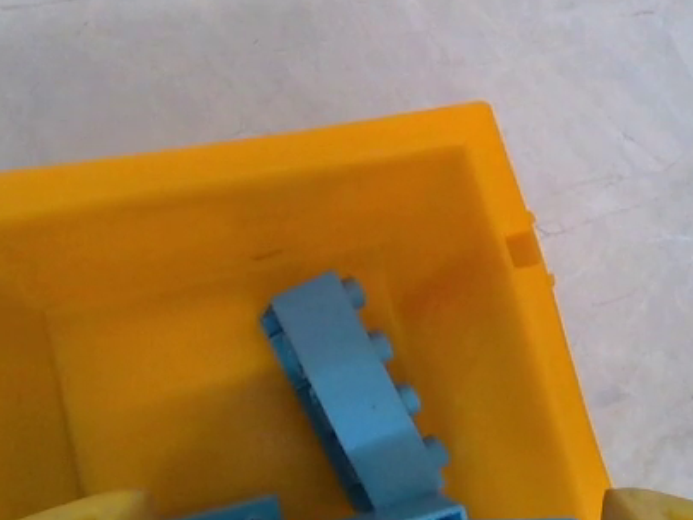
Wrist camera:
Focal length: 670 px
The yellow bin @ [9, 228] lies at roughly 123 millimetres from the camera.
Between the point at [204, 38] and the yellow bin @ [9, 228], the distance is 120 millimetres.
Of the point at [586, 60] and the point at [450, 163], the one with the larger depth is the point at [586, 60].
